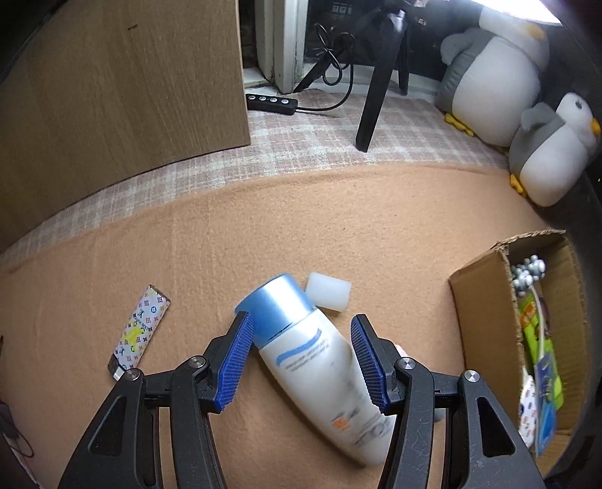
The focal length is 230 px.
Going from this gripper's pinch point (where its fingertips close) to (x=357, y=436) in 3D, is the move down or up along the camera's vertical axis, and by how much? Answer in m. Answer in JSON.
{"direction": "down", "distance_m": 0.072}

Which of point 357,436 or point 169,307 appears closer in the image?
point 357,436

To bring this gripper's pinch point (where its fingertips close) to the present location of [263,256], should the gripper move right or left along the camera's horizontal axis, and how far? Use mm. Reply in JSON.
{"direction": "left", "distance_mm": 28}

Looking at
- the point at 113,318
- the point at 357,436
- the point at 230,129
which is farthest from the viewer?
the point at 230,129

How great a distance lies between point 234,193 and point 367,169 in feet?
0.429

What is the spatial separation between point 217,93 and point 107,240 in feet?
0.584

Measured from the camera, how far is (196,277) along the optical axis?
166 millimetres

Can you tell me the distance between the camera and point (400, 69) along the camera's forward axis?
25.3 cm

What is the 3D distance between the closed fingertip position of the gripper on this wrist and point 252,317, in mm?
29

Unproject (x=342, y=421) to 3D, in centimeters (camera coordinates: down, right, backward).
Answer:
(9.6, 2.4, -10.6)

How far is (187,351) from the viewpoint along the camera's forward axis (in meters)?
0.145

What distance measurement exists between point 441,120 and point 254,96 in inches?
11.53

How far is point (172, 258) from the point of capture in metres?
0.170

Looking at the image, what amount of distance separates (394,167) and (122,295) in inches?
11.43

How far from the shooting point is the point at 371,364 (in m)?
0.082

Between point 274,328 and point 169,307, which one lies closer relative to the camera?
point 274,328

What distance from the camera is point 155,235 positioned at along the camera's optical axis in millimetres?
177

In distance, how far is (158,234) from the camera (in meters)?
0.177

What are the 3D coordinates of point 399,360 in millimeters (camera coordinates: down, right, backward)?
(40, 37, -76)

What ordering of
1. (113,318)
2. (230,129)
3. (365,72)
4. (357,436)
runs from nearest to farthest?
1. (357,436)
2. (113,318)
3. (230,129)
4. (365,72)

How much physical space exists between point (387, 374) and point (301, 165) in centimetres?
19.6

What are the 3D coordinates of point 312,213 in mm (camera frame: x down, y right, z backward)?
(-35, 10, -192)

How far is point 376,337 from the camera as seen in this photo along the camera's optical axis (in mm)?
95

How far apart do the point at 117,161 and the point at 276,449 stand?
311 mm

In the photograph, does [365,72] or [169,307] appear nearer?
[169,307]

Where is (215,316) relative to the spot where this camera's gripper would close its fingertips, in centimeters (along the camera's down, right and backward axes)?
(1.1, -6.2, -2.6)

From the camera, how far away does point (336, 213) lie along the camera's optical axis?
7.58 inches
